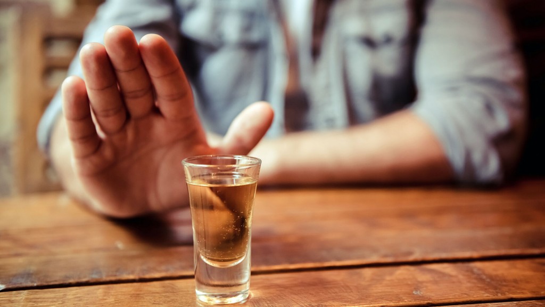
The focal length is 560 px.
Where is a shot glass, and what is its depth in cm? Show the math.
Position in the image: (221, 224)
Edge pixels: (221, 155), (221, 304)
Span in pixels = 304 - 155 = 149 px
Physical span: about 9.8 cm
Depth = focal length * physical span / span in pixels = 560 * 9.8 / 149 = 36.8 cm
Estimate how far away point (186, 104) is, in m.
0.436
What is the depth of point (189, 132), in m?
0.463
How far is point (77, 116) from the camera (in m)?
0.414
